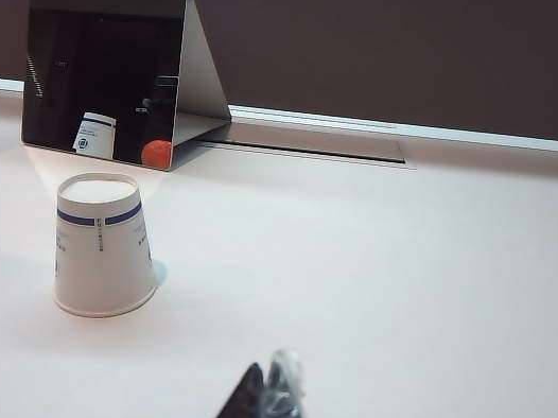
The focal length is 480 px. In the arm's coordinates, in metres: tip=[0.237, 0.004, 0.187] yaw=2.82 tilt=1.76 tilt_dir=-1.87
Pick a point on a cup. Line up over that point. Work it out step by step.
Cup: pixel (105, 278)
Spot straight below the gripper: below the picture
Offset right in the picture ~ -0.129 m
Offset up in the picture ~ 0.214 m
Picture right, in the arm's axes = (cos(yaw), sin(yaw)) = (cos(2.82), sin(2.82)) = (-0.949, 0.316)
Picture up, in the arm's axes = (-sin(yaw), cos(yaw)) = (-0.316, -0.949)
Move = offset right * picture right + offset up * picture up = -0.129 * (-0.949, 0.316) + 0.214 * (-0.316, -0.949) = (0.055, -0.244) m
Goal = tip + move = (0.237, 0.004) + (0.055, -0.244) = (0.292, -0.240) m
Length of the move = sqrt(0.055**2 + (-0.244)**2) = 0.250 m
Lined up already (within 0.02 m)? 0.250 >= 0.02, so no
